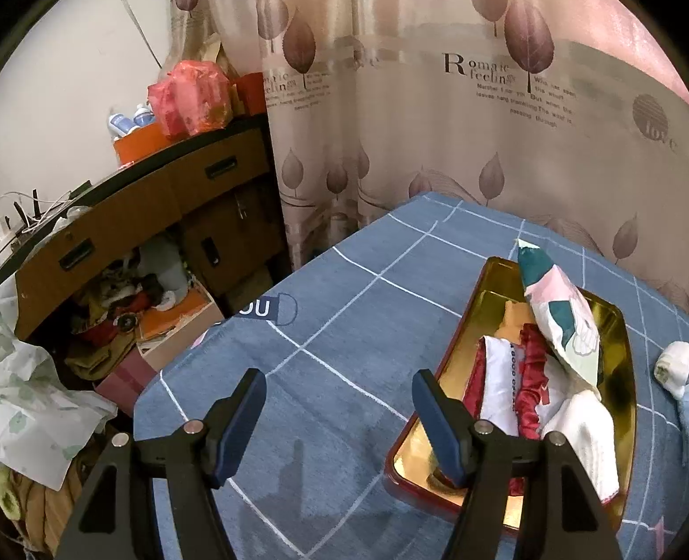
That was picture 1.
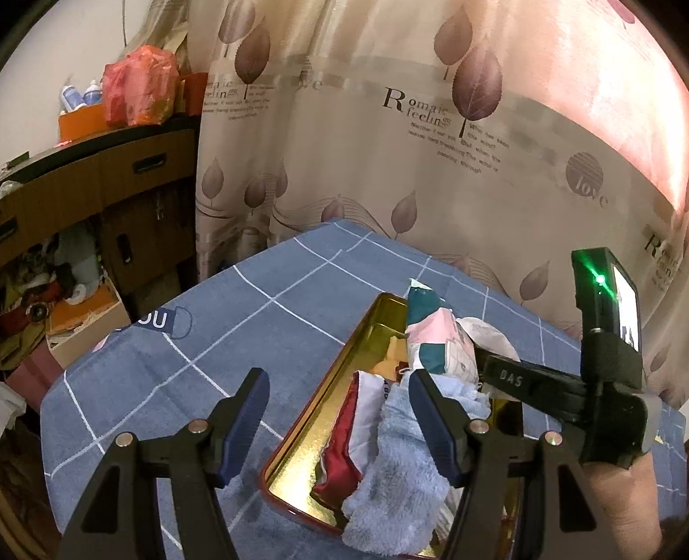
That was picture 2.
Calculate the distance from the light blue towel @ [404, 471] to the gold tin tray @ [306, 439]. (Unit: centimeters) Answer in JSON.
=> {"result_cm": 9.5}
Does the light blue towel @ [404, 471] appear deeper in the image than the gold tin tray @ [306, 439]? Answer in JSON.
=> {"result": false}
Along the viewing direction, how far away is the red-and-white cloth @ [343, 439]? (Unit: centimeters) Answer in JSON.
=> {"result_cm": 15.0}
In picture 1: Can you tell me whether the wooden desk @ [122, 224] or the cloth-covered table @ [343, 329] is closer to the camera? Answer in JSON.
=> {"result": "cloth-covered table"}
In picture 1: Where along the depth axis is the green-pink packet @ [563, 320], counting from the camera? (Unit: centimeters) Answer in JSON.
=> {"result_cm": 12.8}
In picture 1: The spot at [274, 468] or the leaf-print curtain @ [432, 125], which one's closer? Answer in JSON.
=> {"result": "spot at [274, 468]"}
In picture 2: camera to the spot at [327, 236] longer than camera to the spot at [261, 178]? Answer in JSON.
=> {"result": false}
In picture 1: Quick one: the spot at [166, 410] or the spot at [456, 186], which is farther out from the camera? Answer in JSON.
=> {"result": "spot at [456, 186]"}
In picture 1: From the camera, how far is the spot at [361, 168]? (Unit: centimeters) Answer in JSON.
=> {"result_cm": 52.9}
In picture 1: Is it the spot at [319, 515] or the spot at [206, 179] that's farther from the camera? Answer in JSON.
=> {"result": "spot at [206, 179]"}
